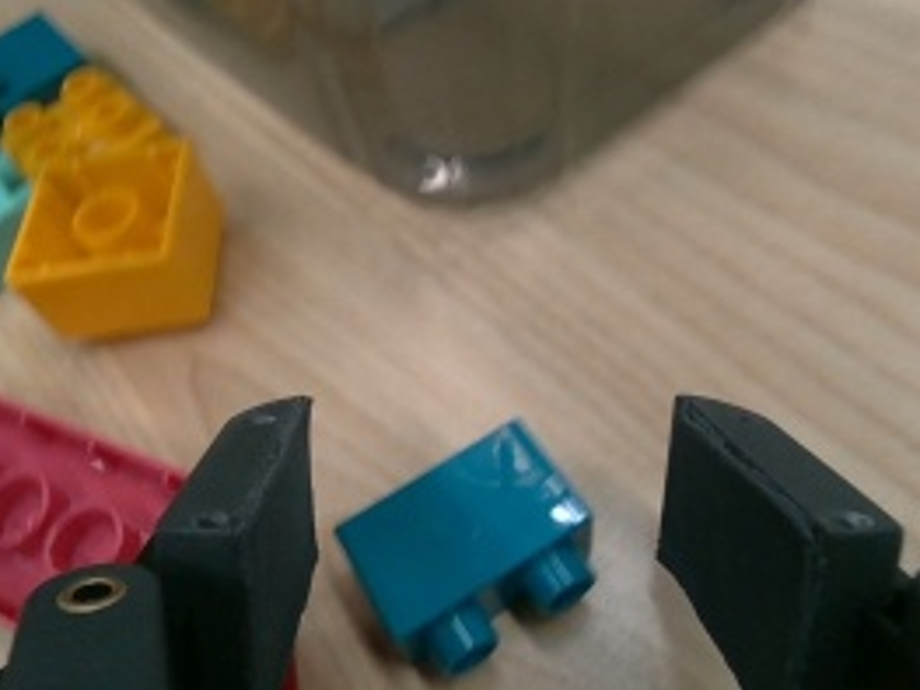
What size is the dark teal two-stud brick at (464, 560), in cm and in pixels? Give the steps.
Physical size: about 3.2 cm
Endpoints: (379, 612), (576, 492)
Size in pixels = sqrt((576 - 379)^2 + (612 - 492)^2) = 231 px
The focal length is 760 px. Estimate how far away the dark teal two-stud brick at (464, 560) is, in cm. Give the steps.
Depth = focal length * physical size / size in pixels = 760 * 3.2 / 231 = 10.5 cm
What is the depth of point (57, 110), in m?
0.182
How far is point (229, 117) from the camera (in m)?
0.187
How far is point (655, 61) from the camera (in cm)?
14.9
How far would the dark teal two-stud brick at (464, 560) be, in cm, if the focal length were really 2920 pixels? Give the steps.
Depth = focal length * physical size / size in pixels = 2920 * 3.2 / 231 = 40.5 cm
